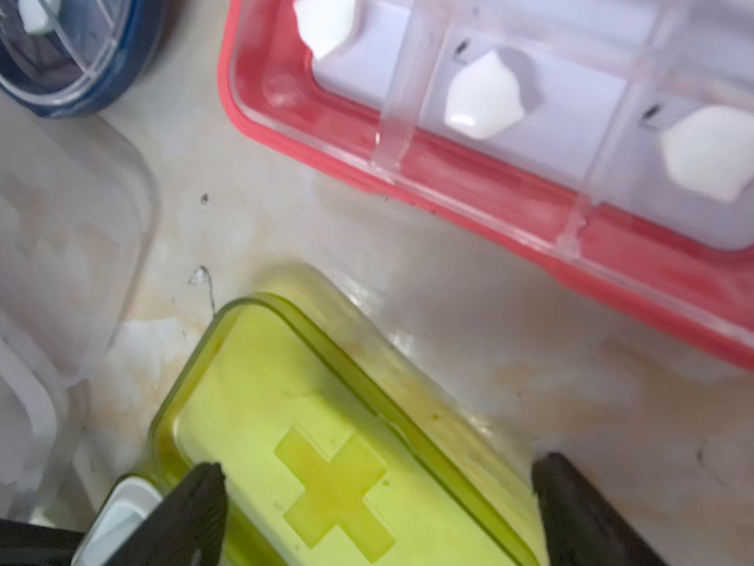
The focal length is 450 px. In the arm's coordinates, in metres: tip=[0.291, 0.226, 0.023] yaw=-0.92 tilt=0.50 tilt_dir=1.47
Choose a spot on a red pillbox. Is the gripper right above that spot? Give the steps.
Red pillbox: at (621, 90)
Going straight down, the gripper lands at: (409, 448)
Gap right in the image: about 0.040 m
Gap up in the image: about 0.076 m
Image right, in the arm's axes = (cos(yaw), sin(yaw)) = (cos(-0.92), sin(-0.92)) = (0.606, -0.796)
Image up, in the arm's axes = (-sin(yaw), cos(yaw)) = (0.796, 0.606)
Move = gap right * image right + gap up * image up = 0.040 * (0.606, -0.796) + 0.076 * (0.796, 0.606) = (0.085, 0.014) m
Target = tip + move = (0.291, 0.226) + (0.085, 0.014) = (0.376, 0.240) m
Length of the move = sqrt(0.085^2 + 0.014^2) = 0.086 m
Lined up (within 0.02 m)? 0.086 >= 0.02, so no
